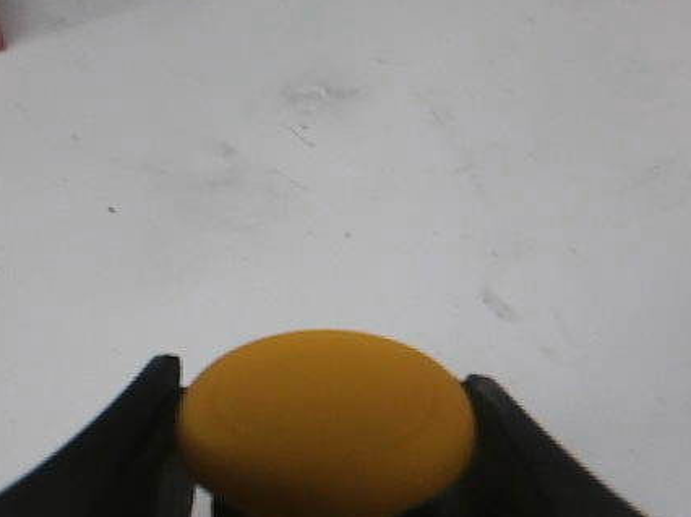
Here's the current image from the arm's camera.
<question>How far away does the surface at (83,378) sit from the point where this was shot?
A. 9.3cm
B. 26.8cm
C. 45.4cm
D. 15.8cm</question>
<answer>B</answer>
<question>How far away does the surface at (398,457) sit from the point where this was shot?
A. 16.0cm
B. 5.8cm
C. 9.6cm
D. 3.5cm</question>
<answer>C</answer>
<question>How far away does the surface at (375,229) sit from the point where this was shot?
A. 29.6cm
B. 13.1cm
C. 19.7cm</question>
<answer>A</answer>
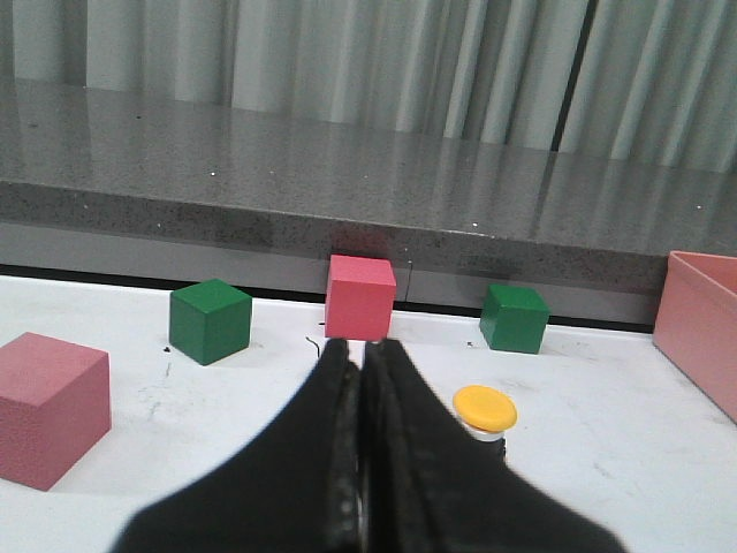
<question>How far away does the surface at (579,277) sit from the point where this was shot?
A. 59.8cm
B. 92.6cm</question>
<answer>A</answer>
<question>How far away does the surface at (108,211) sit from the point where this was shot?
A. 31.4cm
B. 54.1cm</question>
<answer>B</answer>
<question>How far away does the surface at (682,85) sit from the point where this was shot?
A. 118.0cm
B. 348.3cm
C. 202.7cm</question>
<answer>A</answer>
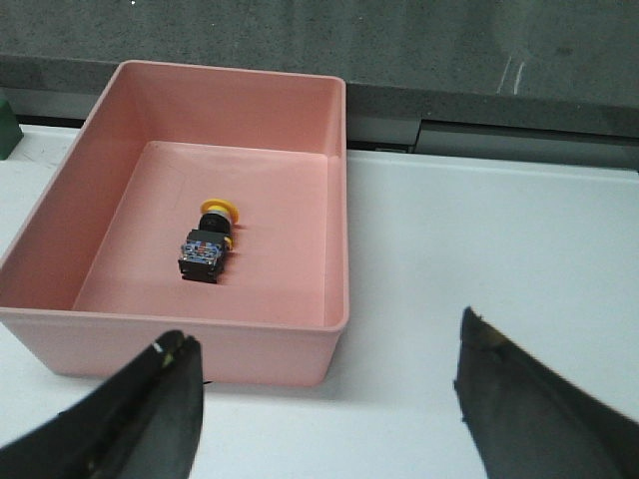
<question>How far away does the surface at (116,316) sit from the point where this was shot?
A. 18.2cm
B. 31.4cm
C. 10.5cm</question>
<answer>B</answer>
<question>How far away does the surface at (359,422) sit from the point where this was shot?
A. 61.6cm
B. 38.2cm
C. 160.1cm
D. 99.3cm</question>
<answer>B</answer>
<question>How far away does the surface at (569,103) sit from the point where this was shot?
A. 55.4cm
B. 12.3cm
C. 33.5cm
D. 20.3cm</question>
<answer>A</answer>
